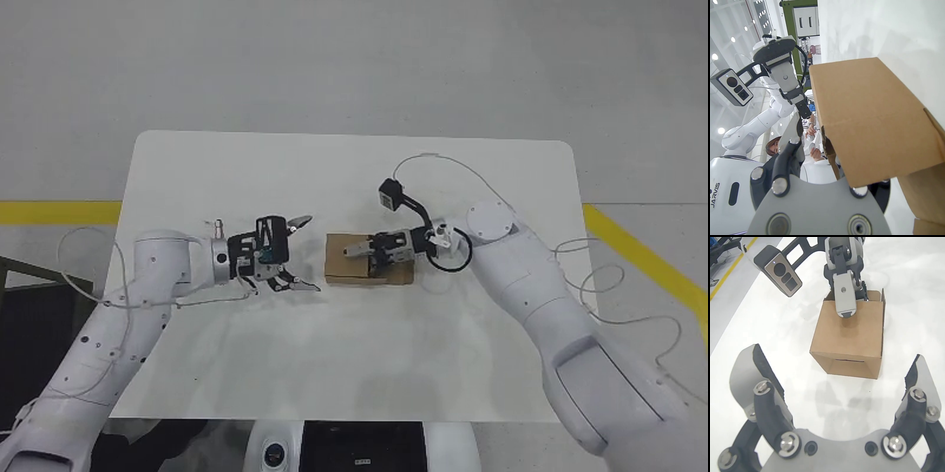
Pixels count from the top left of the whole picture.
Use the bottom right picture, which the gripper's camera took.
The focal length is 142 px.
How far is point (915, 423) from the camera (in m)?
0.068
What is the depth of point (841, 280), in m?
0.161
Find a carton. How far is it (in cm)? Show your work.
Pixel: (852, 332)
Endpoints: (815, 328), (883, 334)
Size in pixels = sqrt((883 - 815)^2 + (334 - 328)^2) = 68 px
Real size ≈ 8.4 cm
Depth = focal length * real size / size in pixels = 142 * 8.4 / 68 = 17.5 cm
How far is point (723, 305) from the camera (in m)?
1.430
